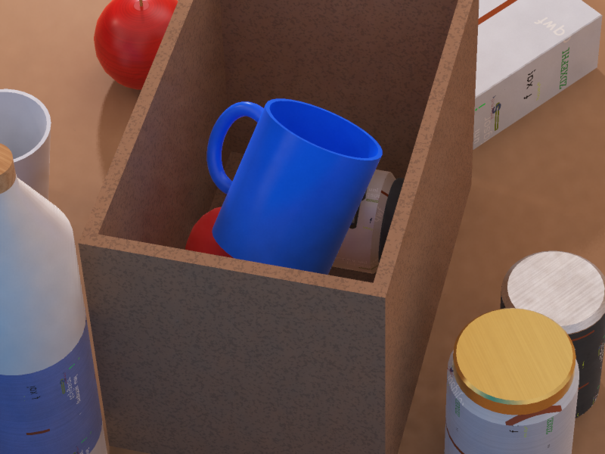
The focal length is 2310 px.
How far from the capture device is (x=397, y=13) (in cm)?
165.8

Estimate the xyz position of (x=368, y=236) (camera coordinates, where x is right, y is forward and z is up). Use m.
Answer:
(0.048, 1.677, -0.007)

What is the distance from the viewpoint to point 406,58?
66.54 inches

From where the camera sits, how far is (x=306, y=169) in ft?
4.914

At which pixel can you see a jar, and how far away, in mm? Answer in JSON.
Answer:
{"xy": [511, 386], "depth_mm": 1496}

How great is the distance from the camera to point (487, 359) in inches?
59.46

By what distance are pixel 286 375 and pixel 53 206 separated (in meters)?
0.194

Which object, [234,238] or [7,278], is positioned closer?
[7,278]

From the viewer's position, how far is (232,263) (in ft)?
4.777

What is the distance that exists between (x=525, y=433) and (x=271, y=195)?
0.743ft

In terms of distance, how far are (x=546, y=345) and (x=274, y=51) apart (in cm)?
34.2

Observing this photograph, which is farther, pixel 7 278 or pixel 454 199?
pixel 454 199

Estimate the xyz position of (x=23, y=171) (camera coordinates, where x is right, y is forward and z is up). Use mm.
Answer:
(-206, 1709, 41)

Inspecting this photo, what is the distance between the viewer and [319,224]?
1515 millimetres

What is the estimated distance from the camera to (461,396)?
1.513 metres

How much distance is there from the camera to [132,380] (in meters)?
1.569

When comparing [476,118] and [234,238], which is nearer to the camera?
[234,238]

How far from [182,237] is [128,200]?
0.573 ft
